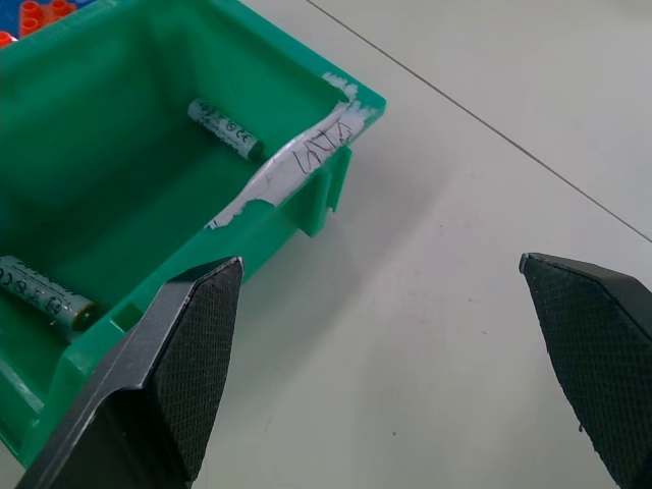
Seen from the camera, of the surface at <34, 401> and the surface at <603, 458> the further one is the surface at <34, 401>.
Between the surface at <489, 114> and the surface at <268, 199>, the greater distance from the camera belongs to the surface at <489, 114>.
The depth of the surface at <290, 146> is 153 millimeters.
The distance from the camera to the surface at <373, 405> is 173 millimeters.
The surface at <506, 207> lies at roughly 231 millimeters from the camera.
Going straight from the surface at <268, 199> to the surface at <290, 146> covers 25 millimeters.
